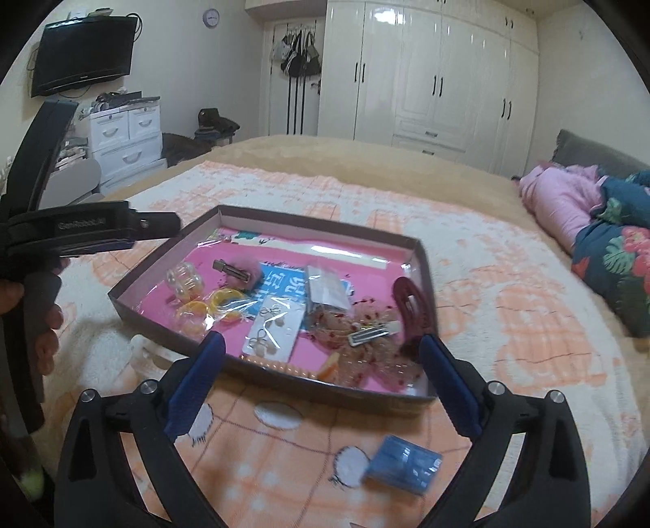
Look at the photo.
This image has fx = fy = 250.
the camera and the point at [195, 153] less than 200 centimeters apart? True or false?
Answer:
True.
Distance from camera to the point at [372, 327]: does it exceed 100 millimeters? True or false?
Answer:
True.
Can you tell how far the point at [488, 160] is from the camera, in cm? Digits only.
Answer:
203.7
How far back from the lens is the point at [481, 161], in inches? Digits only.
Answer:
81.5
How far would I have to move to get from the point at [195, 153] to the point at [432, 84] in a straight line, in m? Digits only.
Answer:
2.250
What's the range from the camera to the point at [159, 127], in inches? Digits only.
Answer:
46.4
